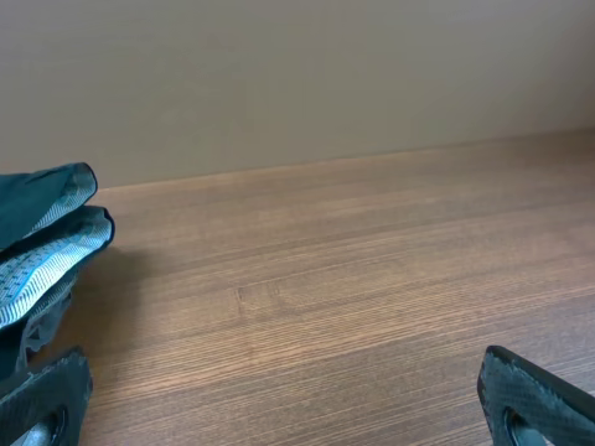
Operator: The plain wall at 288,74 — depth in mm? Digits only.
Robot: 572
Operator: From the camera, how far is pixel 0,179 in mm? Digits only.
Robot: 351
